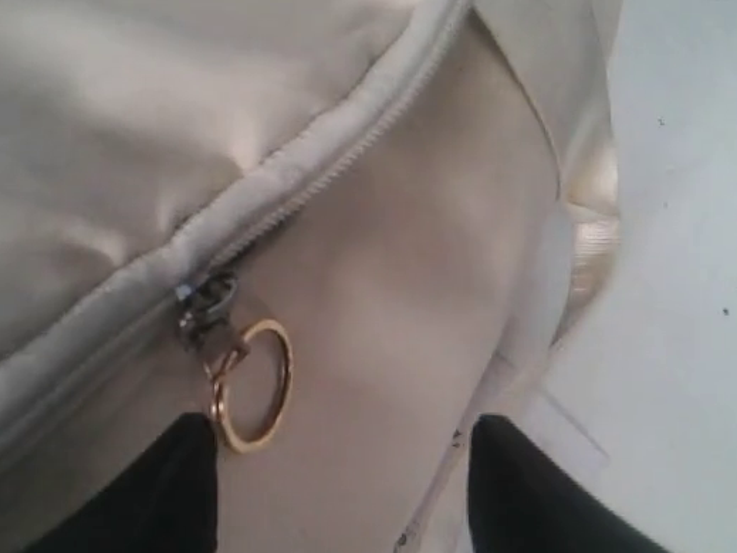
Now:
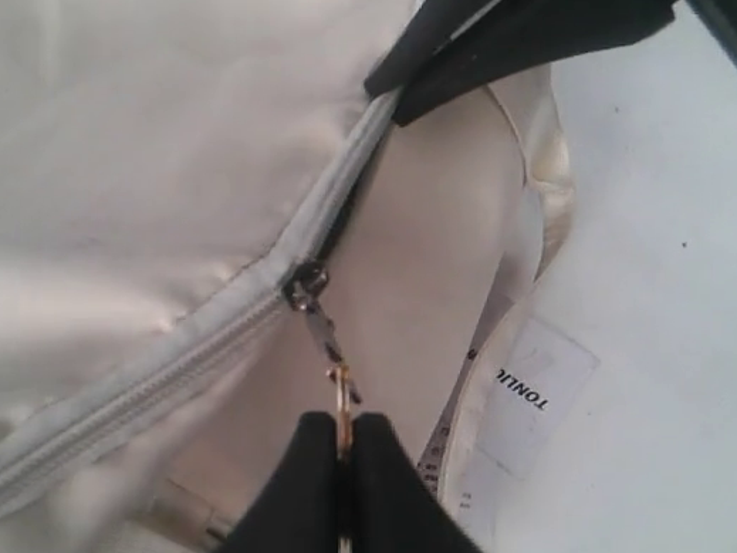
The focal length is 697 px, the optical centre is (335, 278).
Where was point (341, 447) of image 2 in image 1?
on the gripper
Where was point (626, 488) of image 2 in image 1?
out of view
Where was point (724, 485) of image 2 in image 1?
out of view
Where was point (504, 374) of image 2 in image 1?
hidden
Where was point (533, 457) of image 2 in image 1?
out of view
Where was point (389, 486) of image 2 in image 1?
on the gripper
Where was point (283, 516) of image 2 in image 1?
on the gripper
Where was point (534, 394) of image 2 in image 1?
hidden
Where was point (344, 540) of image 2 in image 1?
on the gripper
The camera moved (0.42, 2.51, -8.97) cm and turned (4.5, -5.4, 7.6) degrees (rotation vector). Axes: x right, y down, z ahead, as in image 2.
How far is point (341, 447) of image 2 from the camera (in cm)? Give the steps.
Same point in image 1: it moves with the camera, so can't triangulate
Estimated depth: about 10.3 cm
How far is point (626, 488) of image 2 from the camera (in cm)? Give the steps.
Same point in image 1: out of view, so can't triangulate
Estimated depth: about 29.5 cm
